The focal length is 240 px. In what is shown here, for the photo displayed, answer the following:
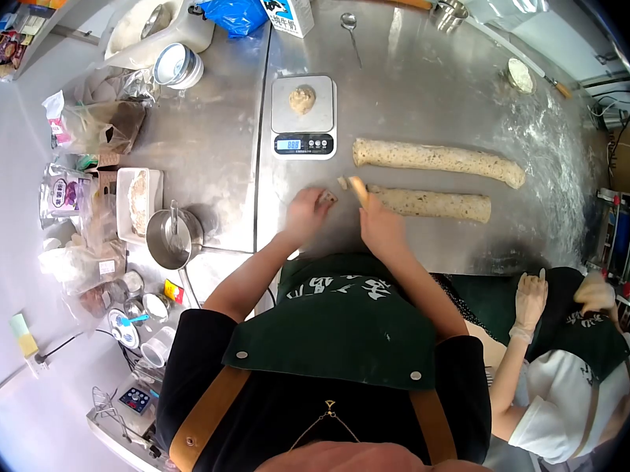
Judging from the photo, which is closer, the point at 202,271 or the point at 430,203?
the point at 430,203

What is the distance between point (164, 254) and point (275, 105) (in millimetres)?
484

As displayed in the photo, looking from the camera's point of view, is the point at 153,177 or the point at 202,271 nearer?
the point at 153,177

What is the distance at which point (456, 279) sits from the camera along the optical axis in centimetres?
76.2

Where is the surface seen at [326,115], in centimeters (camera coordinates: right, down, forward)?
(2.7, -25.9, 47.4)

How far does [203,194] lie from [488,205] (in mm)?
719

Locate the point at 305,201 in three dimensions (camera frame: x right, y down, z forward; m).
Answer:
(-0.019, -0.069, 0.487)

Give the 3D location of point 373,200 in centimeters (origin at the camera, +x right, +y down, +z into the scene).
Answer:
(10.3, -6.3, 41.6)

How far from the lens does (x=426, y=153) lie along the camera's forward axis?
473 mm

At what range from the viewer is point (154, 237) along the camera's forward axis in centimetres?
56.0

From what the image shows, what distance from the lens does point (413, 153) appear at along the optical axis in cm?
47.6

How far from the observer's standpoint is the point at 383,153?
480 mm

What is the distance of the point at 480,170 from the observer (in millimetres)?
463

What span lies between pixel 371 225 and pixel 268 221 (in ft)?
0.901

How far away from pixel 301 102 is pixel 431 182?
357 millimetres

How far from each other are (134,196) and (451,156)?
83.8 cm

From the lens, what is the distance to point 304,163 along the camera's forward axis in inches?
21.30

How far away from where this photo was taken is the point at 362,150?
1.582ft

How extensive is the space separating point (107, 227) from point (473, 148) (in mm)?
1127

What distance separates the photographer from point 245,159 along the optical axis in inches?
21.57
